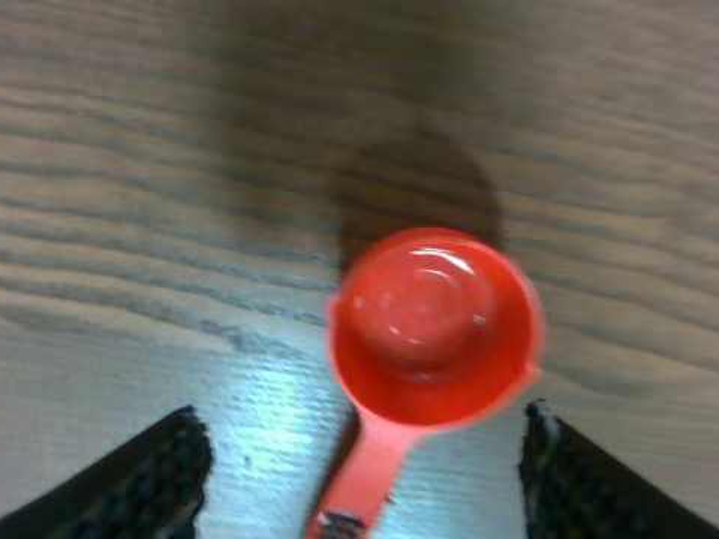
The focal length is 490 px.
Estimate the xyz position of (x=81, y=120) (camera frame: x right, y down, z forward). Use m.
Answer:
(-0.090, -0.049, 0.159)

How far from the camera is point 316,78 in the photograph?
161 millimetres

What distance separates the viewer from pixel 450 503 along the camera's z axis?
0.19 metres

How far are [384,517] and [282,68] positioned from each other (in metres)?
0.17

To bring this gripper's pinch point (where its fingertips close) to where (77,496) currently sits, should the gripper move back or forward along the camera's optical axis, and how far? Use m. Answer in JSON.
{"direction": "back", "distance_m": 0.034}

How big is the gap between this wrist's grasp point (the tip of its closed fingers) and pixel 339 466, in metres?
0.10

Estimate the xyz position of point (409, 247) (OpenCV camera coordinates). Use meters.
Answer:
(0.016, -0.007, 0.153)

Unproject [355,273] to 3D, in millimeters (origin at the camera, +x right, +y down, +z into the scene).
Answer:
(-1, 1, 150)

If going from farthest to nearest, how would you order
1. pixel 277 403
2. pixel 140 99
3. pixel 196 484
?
1. pixel 277 403
2. pixel 140 99
3. pixel 196 484

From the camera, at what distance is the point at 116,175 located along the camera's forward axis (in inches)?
6.40

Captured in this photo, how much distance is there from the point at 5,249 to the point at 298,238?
0.10 m

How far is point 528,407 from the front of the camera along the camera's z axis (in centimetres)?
18.5

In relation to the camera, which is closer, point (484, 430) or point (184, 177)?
point (184, 177)

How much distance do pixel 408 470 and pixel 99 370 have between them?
11.9 cm

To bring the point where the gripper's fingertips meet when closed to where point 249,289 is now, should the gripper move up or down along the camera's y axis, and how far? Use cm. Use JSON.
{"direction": "up", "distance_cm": 2.7}

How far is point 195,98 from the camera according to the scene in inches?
6.29

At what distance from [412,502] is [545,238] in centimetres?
11.4

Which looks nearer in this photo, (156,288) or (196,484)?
(196,484)

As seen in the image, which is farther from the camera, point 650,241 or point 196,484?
point 650,241

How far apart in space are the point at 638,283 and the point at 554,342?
0.126 ft

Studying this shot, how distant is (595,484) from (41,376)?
18.0cm

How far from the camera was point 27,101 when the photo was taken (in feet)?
0.52

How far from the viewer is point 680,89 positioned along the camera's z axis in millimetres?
168

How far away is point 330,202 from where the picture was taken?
0.17 m

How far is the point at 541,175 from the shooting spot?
17.0 cm

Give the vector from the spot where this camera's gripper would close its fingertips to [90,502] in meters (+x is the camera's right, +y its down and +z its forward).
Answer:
(-0.035, -0.005, -0.034)

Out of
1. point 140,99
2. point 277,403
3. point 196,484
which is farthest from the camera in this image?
point 277,403
